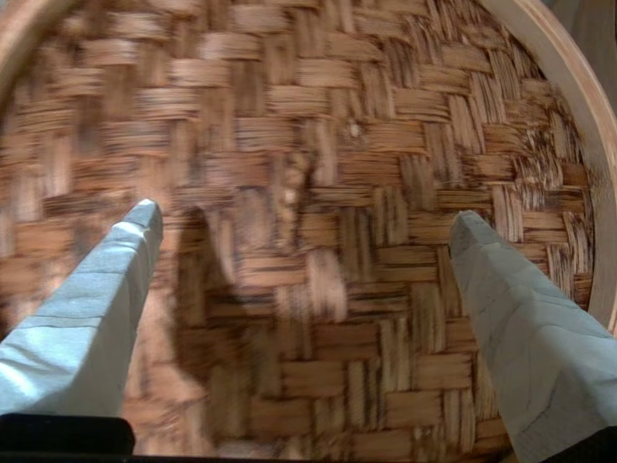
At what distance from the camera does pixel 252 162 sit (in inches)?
6.18

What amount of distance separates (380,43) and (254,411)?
15.3cm

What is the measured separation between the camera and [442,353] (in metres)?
0.162

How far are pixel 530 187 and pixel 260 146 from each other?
112mm

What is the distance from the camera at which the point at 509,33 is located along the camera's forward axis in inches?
7.57

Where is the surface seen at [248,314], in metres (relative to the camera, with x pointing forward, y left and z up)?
(0.150, 0.022, -0.030)

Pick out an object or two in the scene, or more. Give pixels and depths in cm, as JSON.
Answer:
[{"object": "weave", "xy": [362, 361], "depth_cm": 15.5}, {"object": "small loop handle", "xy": [286, 186], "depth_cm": 15.7}]

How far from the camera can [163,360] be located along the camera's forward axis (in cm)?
14.6

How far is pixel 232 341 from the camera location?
149mm

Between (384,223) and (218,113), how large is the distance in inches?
2.99

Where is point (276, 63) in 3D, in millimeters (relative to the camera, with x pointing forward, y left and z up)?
(166, 13, 66)

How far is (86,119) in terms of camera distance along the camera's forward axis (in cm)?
15.5

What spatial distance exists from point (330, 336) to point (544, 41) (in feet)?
0.507

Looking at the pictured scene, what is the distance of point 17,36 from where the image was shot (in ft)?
0.505

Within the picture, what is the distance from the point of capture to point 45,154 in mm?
152
